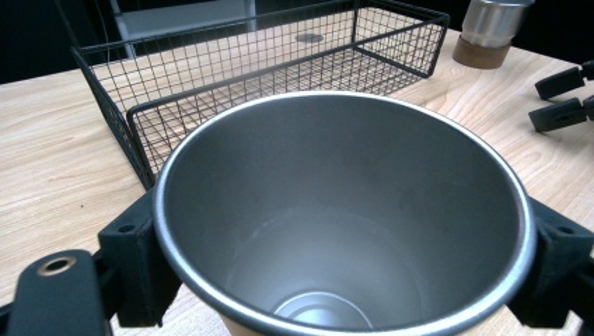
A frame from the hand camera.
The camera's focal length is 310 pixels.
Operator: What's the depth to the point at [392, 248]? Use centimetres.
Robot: 11.5 cm.
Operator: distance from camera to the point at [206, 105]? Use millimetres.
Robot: 344 mm.
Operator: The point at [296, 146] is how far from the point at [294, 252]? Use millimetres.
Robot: 50 mm.
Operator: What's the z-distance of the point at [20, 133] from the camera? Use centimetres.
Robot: 30.0 cm.
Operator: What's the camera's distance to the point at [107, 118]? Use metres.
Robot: 0.296 m.
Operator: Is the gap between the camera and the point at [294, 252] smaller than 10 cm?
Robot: Nope.
